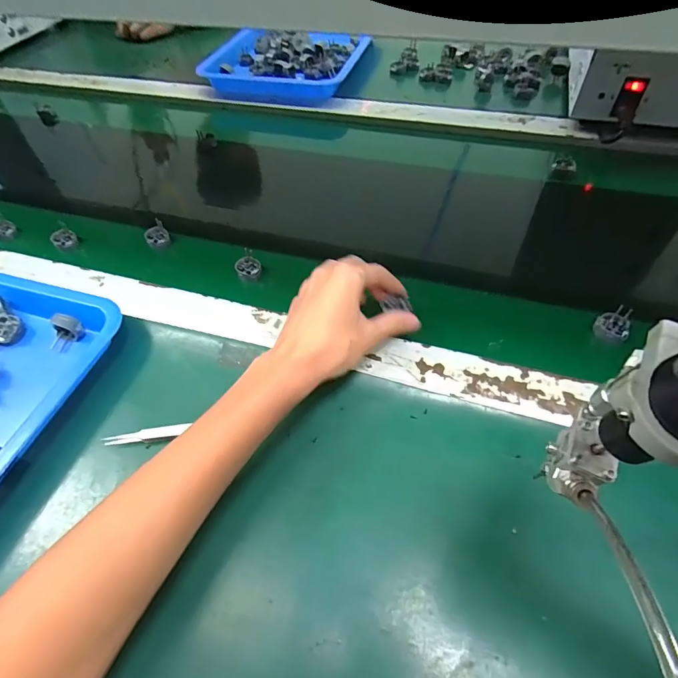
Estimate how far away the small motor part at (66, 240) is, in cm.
52.0
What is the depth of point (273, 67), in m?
0.75
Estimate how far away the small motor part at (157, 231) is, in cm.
51.3
